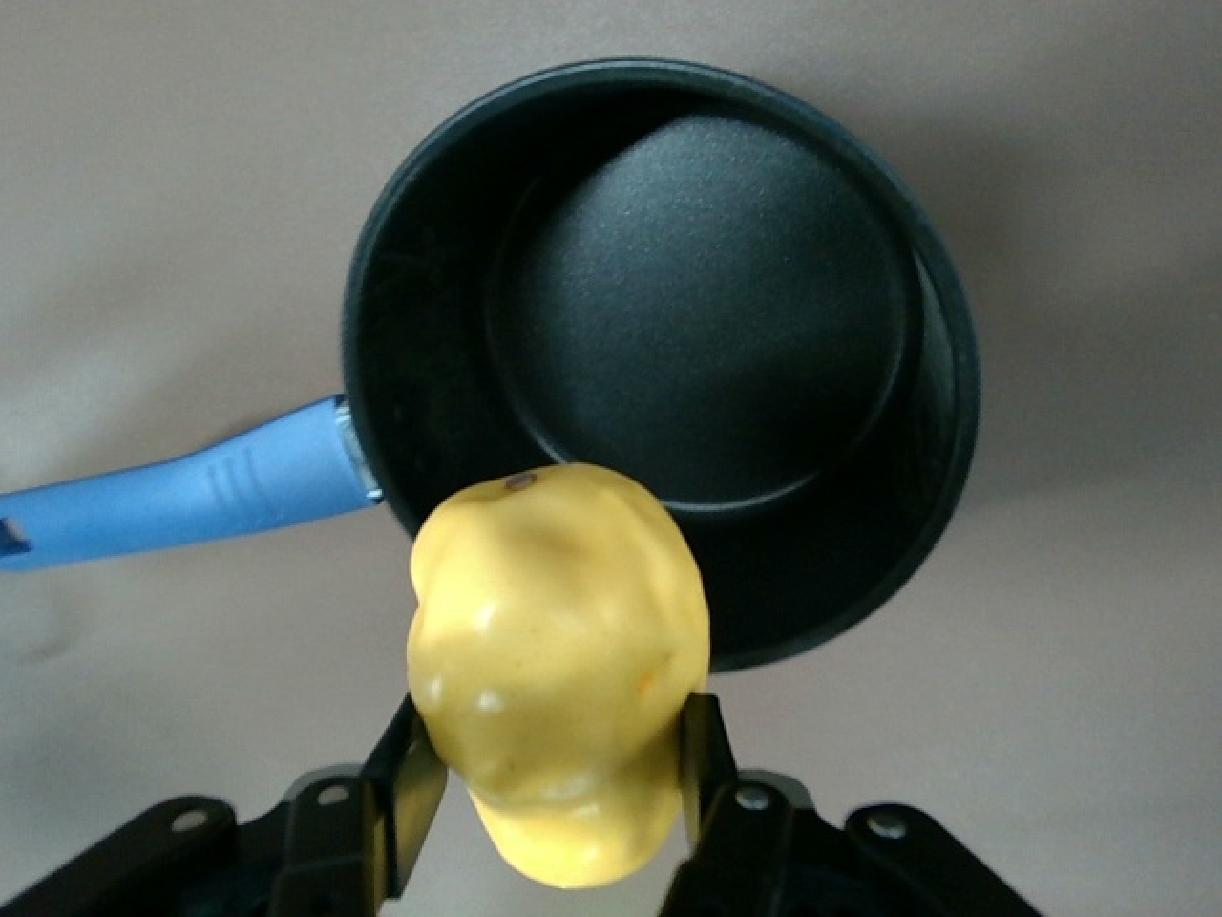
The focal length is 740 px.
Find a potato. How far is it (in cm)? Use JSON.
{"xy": [558, 667], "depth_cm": 12.9}
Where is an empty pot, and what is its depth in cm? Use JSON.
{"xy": [707, 304], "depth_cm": 25.0}
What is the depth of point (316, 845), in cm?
10.3
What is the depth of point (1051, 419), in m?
0.249
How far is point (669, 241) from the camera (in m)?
0.244
